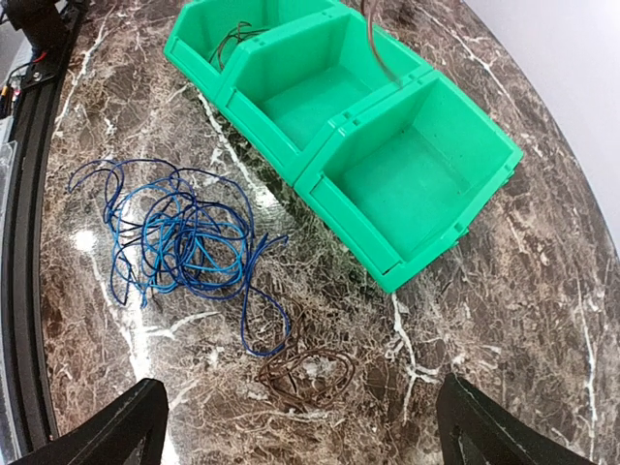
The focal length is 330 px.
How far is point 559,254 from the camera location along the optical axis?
31.4 centimetres

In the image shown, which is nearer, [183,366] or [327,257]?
[183,366]

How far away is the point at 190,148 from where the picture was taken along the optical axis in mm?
317

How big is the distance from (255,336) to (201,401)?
71 mm

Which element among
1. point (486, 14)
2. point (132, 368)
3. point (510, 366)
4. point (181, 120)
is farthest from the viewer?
point (486, 14)

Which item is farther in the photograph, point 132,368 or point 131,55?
point 131,55

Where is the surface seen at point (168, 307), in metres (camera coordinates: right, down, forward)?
(-0.113, 0.063, 0.263)

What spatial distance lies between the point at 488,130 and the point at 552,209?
0.170 metres

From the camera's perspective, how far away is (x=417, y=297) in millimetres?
284

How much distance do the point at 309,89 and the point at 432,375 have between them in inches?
12.62

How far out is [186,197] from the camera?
297mm

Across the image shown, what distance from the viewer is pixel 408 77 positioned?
273 mm

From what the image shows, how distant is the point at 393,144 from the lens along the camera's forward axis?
1.096 feet

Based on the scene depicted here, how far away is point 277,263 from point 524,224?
0.924 ft

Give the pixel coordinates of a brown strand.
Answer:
[370, 33]

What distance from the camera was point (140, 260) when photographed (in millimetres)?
274

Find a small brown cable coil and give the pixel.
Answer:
[308, 373]

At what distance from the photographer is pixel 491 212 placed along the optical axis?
323 millimetres

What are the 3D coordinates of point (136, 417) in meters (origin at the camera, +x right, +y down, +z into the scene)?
(-0.045, 0.051, 0.074)
